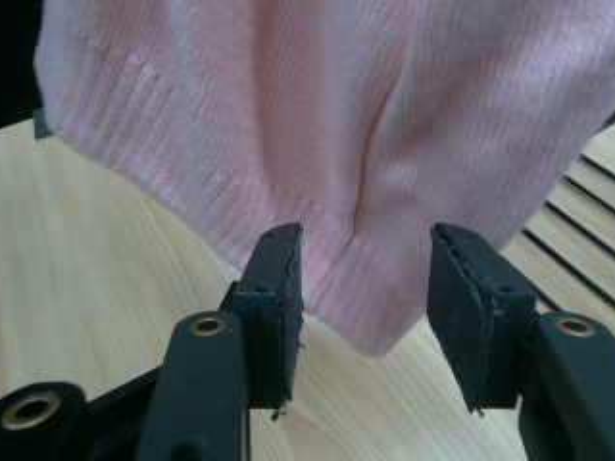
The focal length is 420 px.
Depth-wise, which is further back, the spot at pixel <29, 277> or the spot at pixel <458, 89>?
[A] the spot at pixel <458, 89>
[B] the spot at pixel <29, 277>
[B] the spot at pixel <29, 277>
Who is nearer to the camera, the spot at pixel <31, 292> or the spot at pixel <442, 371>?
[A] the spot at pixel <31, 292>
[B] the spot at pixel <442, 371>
[B] the spot at pixel <442, 371>
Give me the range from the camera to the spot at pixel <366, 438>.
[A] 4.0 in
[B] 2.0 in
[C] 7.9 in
[C] 7.9 in
